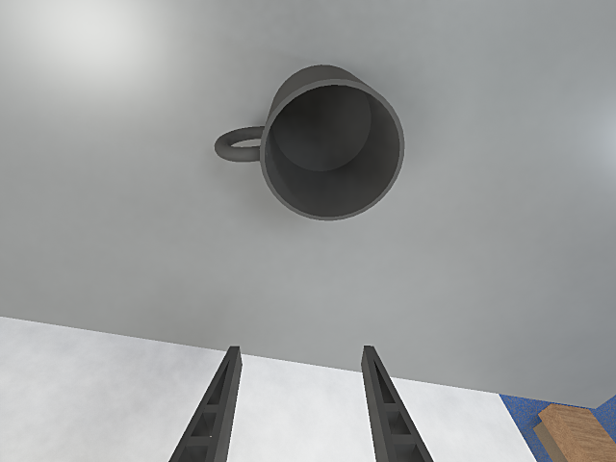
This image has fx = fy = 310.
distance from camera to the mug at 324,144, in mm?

Around 281 millimetres

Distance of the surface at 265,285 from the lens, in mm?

Around 374 millimetres

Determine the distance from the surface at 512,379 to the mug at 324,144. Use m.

Around 0.496 metres

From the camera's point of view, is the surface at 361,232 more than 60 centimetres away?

No

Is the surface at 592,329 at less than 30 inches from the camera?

Yes

